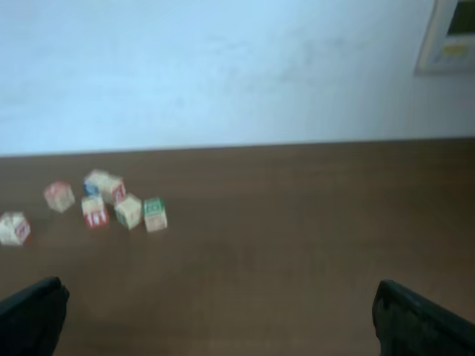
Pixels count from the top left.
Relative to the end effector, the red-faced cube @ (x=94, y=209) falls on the left.
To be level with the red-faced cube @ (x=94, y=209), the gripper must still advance 33.4 centimeters.
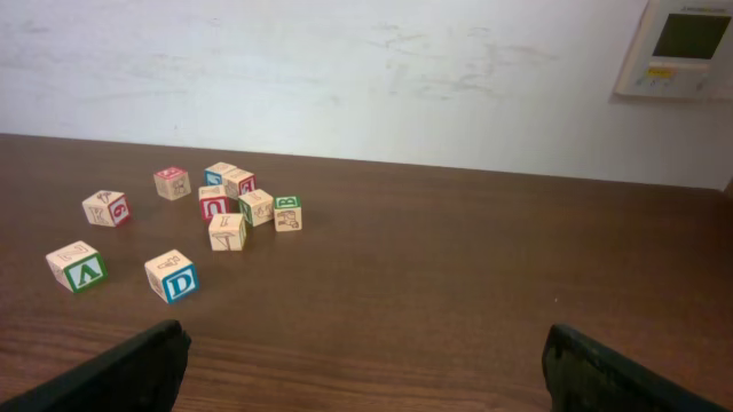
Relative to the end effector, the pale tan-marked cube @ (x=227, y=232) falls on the left.
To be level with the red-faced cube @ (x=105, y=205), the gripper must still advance 29.4 centimeters.
